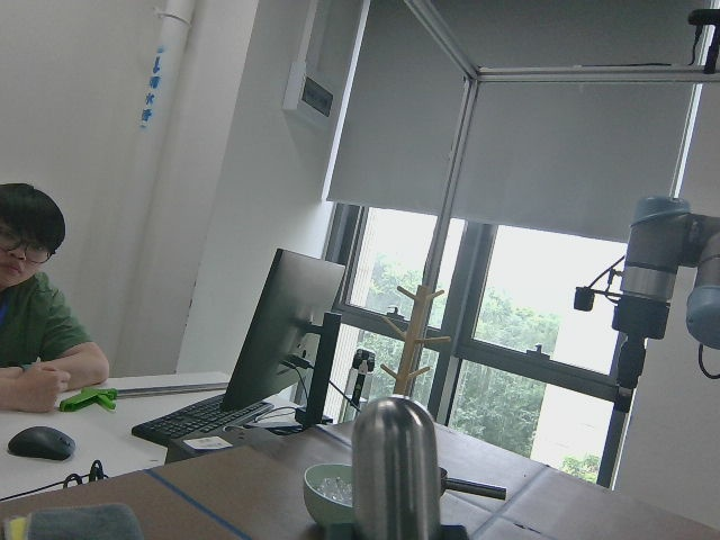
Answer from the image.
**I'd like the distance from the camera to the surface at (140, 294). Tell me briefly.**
250.4cm.

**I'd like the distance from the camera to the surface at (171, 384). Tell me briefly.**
150.3cm.

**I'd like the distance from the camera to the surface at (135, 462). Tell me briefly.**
99.2cm.

